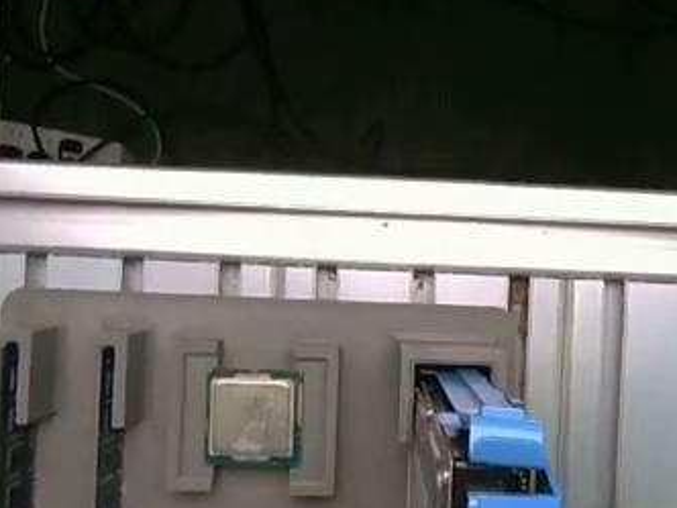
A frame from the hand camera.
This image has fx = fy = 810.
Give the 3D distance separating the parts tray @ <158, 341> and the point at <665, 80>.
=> 40.3 inches.
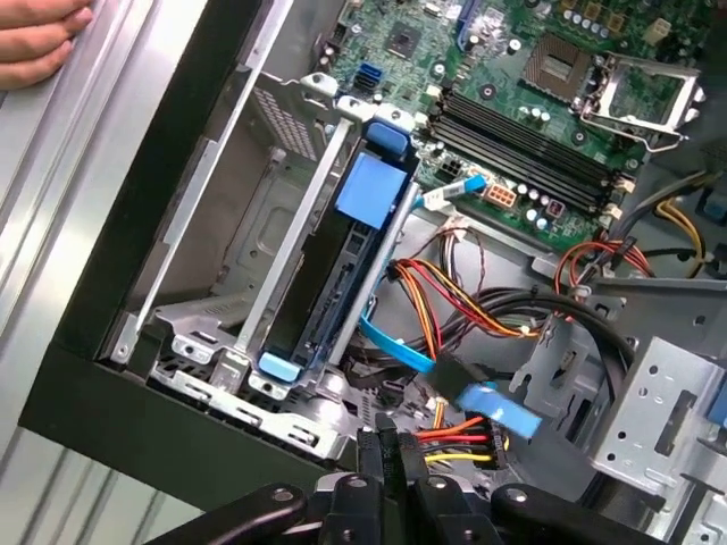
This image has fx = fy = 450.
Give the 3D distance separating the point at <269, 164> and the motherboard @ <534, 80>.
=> 8.0 inches.
